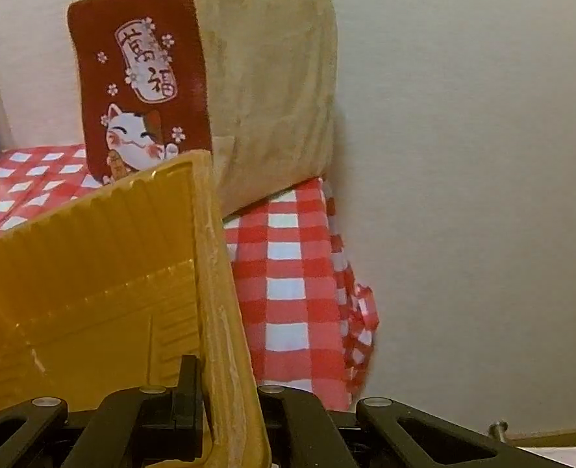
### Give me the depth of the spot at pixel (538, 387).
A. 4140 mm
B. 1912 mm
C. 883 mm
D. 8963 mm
C

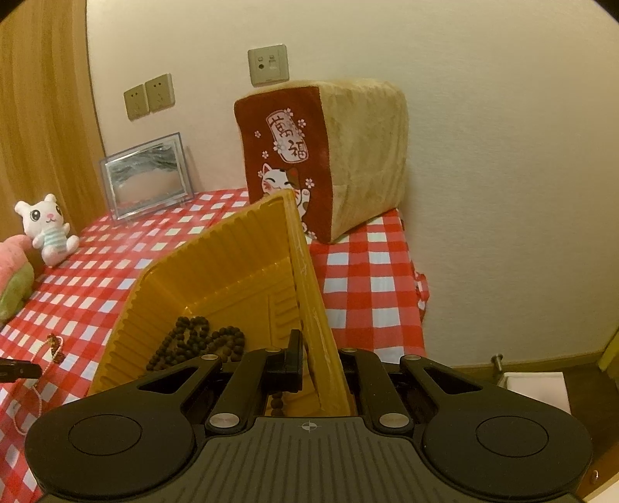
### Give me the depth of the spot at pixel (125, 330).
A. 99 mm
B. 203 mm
B

